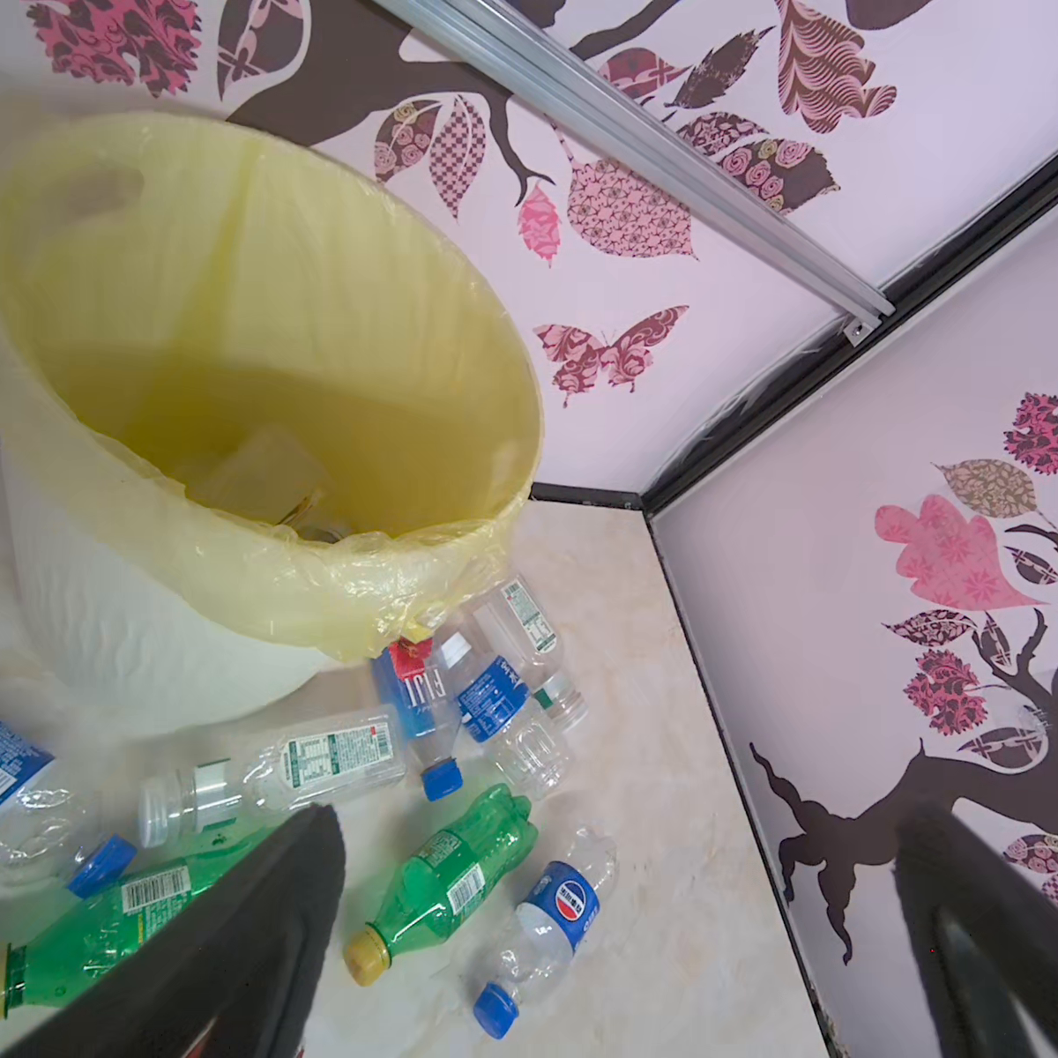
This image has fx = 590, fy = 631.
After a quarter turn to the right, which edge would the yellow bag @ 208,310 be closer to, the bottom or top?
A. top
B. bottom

A

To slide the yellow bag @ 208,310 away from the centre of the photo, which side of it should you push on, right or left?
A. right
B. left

A

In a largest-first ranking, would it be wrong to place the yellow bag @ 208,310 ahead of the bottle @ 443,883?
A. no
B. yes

A

